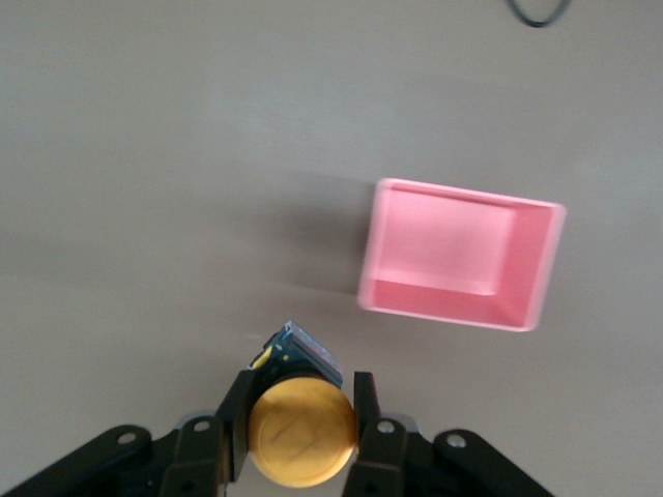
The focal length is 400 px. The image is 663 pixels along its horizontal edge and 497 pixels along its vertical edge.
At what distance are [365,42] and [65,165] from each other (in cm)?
30.2

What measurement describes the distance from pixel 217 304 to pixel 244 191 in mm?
118

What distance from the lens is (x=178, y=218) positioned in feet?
1.266

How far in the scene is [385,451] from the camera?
0.105 metres

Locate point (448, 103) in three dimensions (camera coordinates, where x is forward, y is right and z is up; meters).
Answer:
(0.364, 0.104, 0.134)

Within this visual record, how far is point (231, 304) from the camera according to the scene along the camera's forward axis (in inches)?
15.80

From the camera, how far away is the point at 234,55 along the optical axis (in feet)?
1.174

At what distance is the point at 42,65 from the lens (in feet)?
1.185

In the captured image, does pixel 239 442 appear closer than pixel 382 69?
Yes

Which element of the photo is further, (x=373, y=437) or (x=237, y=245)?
(x=237, y=245)

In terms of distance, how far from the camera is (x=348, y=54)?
0.357m

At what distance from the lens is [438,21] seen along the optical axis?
351 mm

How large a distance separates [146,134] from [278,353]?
290mm

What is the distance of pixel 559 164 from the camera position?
1.223 ft

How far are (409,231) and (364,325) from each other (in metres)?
0.105

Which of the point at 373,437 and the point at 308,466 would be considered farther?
the point at 308,466

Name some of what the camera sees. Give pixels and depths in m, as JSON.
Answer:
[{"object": "yellow button", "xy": [304, 431], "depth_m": 0.138}]

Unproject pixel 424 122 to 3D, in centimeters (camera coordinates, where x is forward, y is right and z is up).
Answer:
(36.7, 8.3, 11.7)
